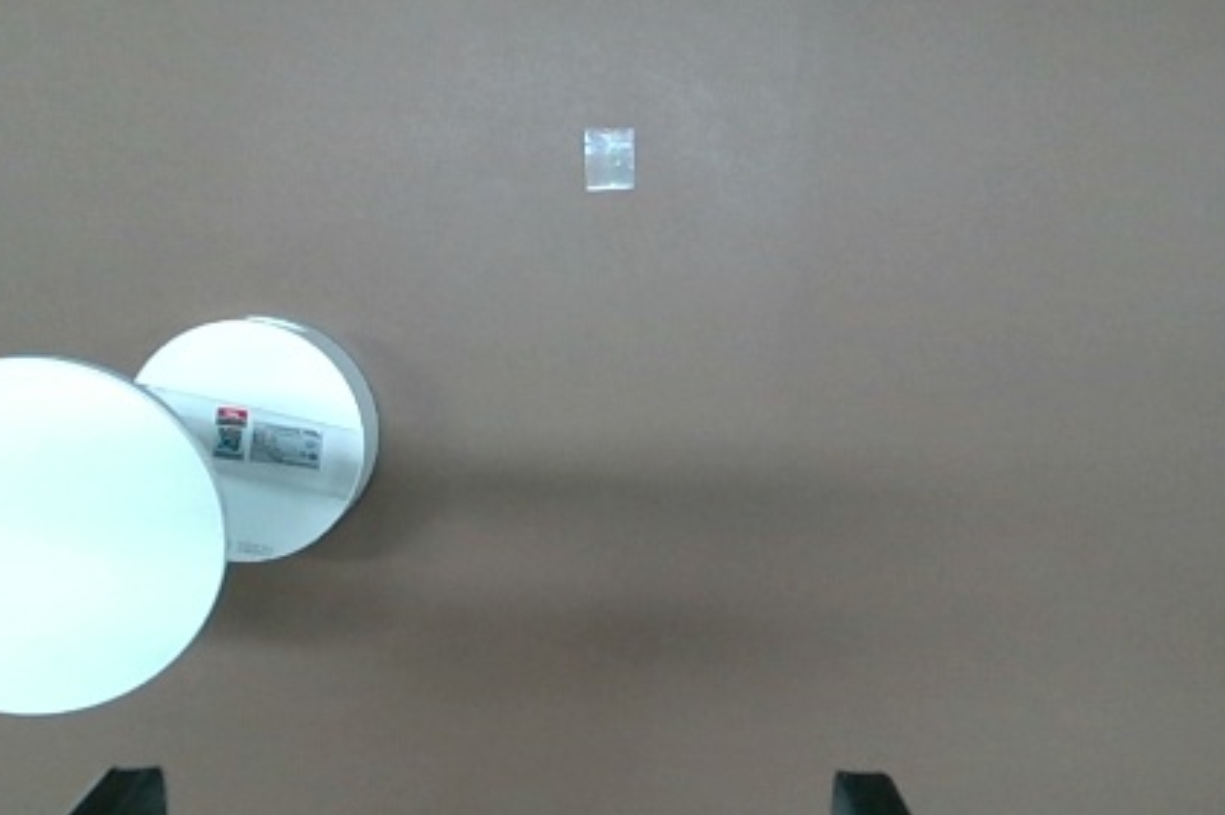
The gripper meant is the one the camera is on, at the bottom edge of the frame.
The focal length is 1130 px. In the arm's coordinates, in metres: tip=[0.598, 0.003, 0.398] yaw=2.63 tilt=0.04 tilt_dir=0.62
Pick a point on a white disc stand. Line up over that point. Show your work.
White disc stand: pixel (27, 537)
Where the gripper would land: (567, 395)
Error right in the picture ≈ -0.167 m
Error up in the picture ≈ -0.011 m
Picture right, in the arm's axes = (cos(yaw), sin(yaw)) = (cos(2.63), sin(2.63)) = (-0.872, 0.490)
Picture up, in the arm's axes = (-sin(yaw), cos(yaw)) = (-0.490, -0.872)
Move = error right · picture right + error up · picture up = -0.167 · (-0.872, 0.490) + (-0.011) · (-0.490, -0.872) = (0.151, -0.072) m
Goal = tip + move = (0.598, 0.003) + (0.151, -0.072) = (0.749, -0.069) m
Length of the move = √(0.151² + (-0.072)²) = 0.167 m
Lined up before moving (within 0.02 m)? 0.167 ≥ 0.02, so no
